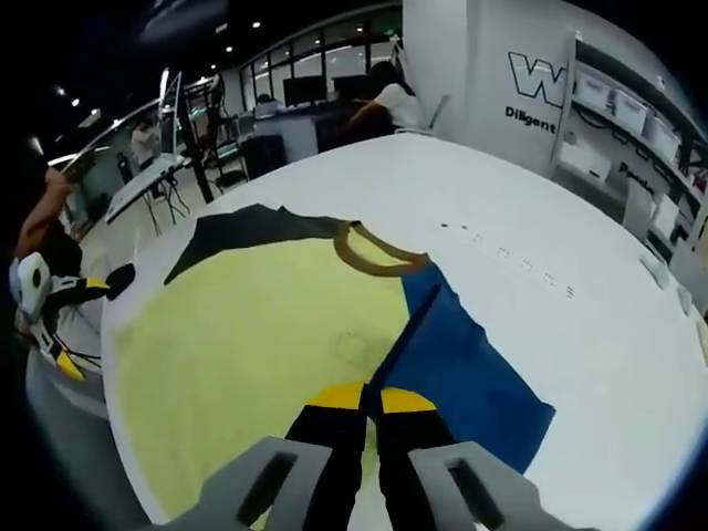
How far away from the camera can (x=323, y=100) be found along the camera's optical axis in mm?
2202

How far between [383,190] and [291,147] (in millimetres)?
2047

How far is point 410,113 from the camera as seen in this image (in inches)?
60.69

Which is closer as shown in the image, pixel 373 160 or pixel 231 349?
pixel 231 349

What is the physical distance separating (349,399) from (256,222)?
0.36 meters

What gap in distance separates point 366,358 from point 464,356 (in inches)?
3.59

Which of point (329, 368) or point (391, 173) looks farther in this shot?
point (391, 173)

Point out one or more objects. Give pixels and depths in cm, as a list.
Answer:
- blue sleeve [465, 371]: 18.7 cm
- brown collar [376, 249]: 30.6 cm

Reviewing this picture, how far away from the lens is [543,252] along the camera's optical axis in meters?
0.31

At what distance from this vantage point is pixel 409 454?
0.169 ft

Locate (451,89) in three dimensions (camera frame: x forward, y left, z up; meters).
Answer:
(1.527, -0.779, 1.727)

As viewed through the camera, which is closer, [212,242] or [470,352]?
[470,352]

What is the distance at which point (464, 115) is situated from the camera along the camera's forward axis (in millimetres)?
1804

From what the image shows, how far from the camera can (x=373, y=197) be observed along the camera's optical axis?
41.9 cm

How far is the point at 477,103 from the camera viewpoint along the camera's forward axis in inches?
66.22

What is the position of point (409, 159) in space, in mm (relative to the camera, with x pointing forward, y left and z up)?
(583, -119, 324)

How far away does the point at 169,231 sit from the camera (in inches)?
15.22

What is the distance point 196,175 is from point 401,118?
5.314ft
